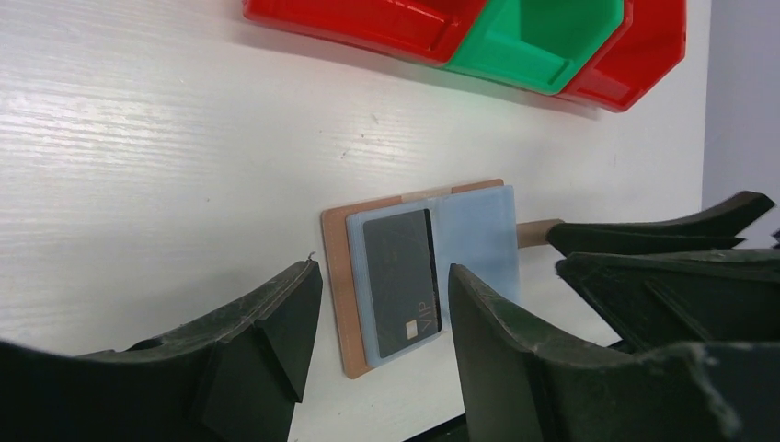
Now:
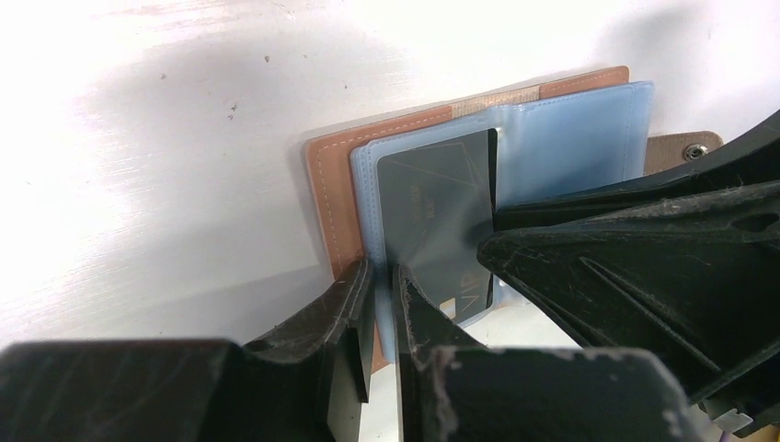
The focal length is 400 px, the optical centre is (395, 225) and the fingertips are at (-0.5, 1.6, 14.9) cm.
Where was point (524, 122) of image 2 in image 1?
[444, 206]
